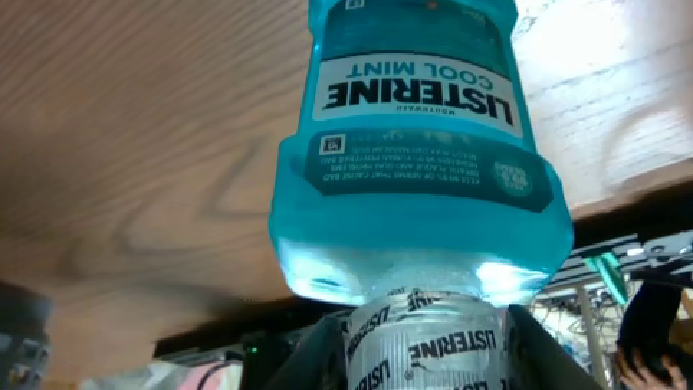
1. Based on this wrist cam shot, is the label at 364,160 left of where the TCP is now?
yes
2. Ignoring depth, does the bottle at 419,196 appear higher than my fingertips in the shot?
yes
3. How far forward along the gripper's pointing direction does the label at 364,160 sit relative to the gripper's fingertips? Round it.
1in
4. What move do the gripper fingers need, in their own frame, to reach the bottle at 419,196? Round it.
right by 0in, then up by 1in, then forward by 1in
